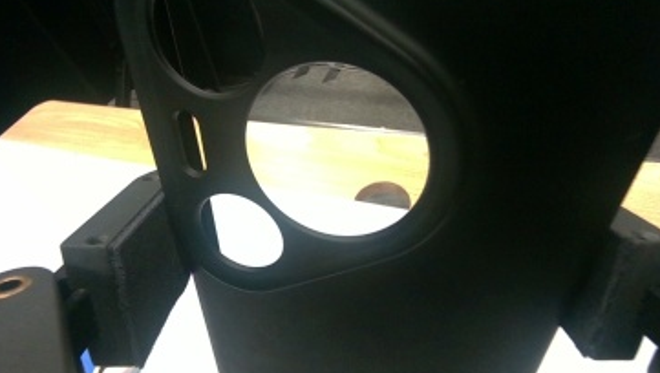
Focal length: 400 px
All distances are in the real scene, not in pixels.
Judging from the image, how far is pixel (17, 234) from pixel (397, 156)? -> about 38.1 cm
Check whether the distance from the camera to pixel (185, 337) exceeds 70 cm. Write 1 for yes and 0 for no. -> 0
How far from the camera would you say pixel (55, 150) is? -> about 46.3 cm
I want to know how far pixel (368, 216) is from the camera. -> about 31.6 cm
